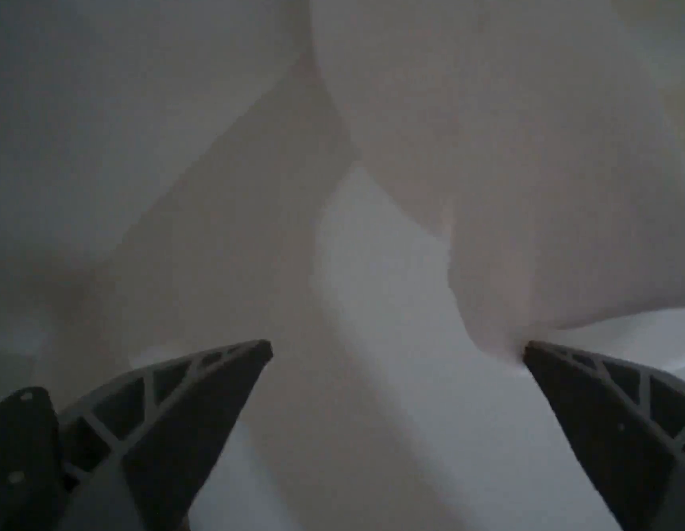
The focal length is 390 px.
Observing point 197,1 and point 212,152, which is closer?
point 197,1

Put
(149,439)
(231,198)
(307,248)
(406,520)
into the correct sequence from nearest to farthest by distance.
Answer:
(149,439), (406,520), (307,248), (231,198)

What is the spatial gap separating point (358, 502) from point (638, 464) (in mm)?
244

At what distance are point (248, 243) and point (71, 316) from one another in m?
0.334

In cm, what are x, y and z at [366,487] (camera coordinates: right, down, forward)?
(1.4, 15.3, 26.3)

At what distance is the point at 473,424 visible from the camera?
0.235m

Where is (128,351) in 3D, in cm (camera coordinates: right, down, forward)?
(-23.9, 9.6, 43.8)

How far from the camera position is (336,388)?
0.960ft

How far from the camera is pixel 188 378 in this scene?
86mm

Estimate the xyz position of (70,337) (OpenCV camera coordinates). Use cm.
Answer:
(-36.6, 9.9, 51.5)

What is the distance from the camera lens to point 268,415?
12.59 inches

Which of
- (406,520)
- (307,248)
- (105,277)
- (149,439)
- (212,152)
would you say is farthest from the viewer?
(105,277)

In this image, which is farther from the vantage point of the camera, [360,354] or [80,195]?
[80,195]

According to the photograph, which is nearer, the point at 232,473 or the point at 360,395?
the point at 360,395

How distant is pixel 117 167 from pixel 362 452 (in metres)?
0.373

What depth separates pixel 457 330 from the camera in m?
0.254

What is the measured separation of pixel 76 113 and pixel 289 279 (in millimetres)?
256

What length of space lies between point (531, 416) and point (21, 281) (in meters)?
0.571

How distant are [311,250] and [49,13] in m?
0.291

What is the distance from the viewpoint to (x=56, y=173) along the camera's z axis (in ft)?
1.253

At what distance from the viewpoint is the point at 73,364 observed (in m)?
0.498

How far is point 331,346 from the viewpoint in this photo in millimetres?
303

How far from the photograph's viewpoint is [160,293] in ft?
1.410
